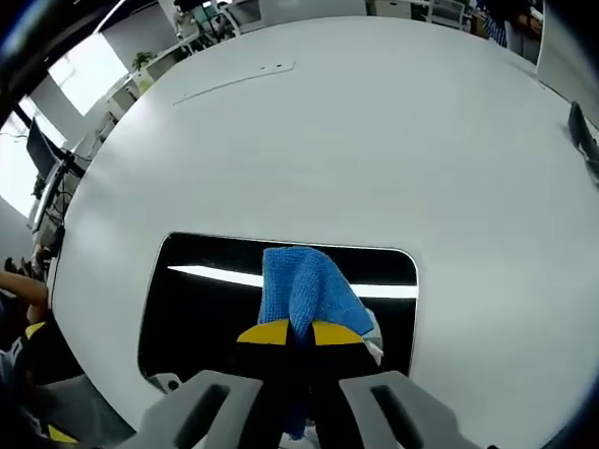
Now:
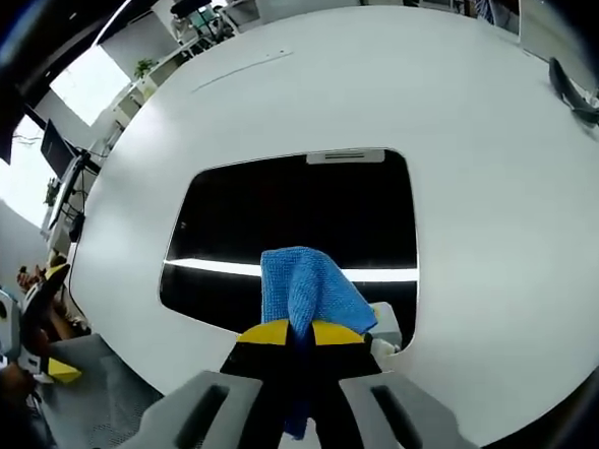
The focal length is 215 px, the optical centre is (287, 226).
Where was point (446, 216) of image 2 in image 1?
[444, 340]
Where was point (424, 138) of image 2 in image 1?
[442, 229]
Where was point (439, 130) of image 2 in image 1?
[460, 215]
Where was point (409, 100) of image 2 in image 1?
[429, 161]
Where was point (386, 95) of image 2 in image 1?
[402, 152]
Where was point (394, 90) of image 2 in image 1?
[411, 144]
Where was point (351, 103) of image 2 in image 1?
[357, 160]
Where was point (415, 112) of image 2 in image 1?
[435, 183]
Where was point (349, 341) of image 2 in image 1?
on the gripper
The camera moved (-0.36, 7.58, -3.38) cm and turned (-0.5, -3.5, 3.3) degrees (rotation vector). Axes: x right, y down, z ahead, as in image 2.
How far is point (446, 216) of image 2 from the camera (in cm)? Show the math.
Same point in image 1: (444, 340)
Lens distortion: too large to triangulate
Depth: about 12.6 cm
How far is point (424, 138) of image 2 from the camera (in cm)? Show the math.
Same point in image 1: (442, 229)
Lens distortion: too large to triangulate
Depth: about 15.7 cm
